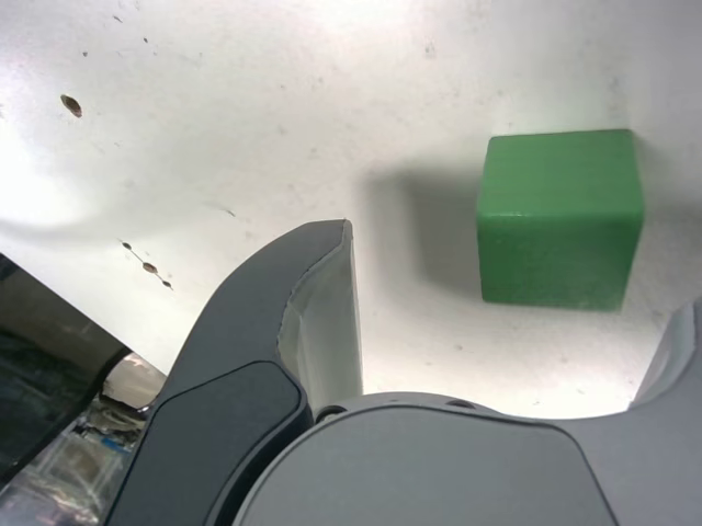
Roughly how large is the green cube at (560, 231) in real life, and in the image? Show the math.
Actual size ≈ 5.3 cm
Opposite edges: (560, 133), (560, 307)
Size in pixels = 307 - 133 = 174 px
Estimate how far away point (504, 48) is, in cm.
12.0
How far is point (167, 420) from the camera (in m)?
0.069
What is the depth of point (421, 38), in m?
0.125
